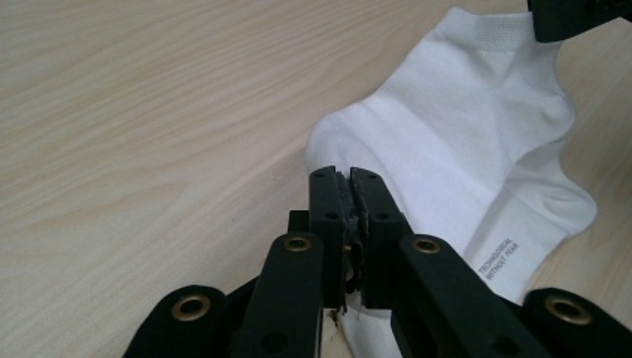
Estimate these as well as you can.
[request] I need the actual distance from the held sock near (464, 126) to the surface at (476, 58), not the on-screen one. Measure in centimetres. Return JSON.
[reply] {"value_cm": 3.5}
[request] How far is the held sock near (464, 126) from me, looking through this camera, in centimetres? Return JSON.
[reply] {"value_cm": 16.7}
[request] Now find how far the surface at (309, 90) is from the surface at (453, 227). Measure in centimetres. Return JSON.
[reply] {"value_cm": 13.2}
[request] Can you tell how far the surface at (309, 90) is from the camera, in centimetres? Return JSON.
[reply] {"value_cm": 22.3}
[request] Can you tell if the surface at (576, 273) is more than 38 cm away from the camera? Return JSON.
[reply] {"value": false}
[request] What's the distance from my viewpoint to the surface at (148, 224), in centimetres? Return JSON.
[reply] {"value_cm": 15.5}
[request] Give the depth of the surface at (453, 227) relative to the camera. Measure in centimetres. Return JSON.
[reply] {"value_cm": 14.7}
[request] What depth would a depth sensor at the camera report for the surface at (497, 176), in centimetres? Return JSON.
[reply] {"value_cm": 16.3}
